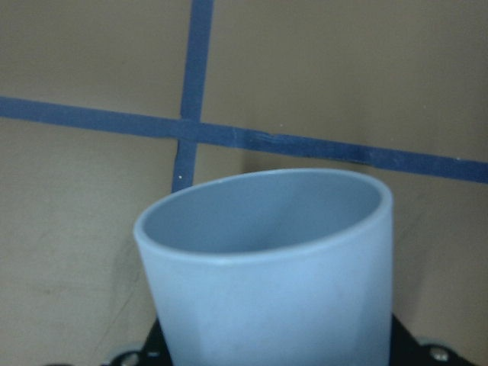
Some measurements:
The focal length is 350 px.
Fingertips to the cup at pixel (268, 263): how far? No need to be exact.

7 cm.

